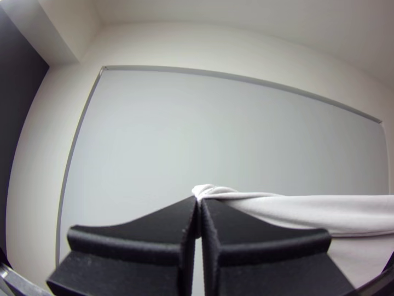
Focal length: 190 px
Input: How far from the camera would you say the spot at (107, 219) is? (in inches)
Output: 27.3 inches.
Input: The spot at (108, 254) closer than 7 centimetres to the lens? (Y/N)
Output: Y.
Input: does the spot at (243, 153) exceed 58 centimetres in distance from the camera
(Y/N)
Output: Y.
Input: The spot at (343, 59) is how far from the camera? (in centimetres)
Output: 89.5 centimetres.
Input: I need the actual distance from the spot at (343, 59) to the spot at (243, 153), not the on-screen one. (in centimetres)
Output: 103.5 centimetres.
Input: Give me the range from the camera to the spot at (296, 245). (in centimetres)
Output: 3.7 centimetres.
